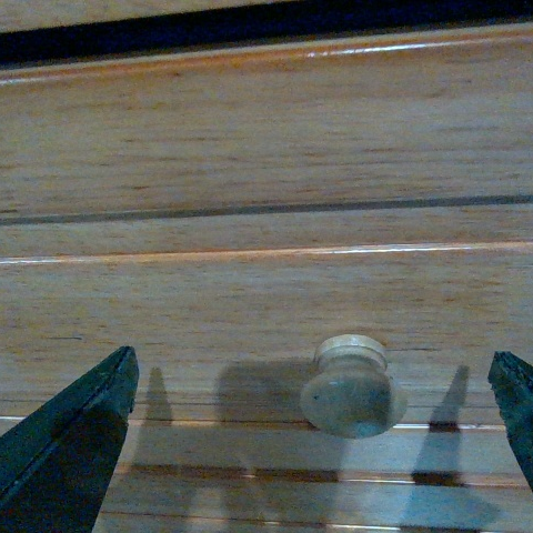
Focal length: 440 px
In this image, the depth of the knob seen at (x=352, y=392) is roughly 4.2 in.
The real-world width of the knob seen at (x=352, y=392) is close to 0.9 in.
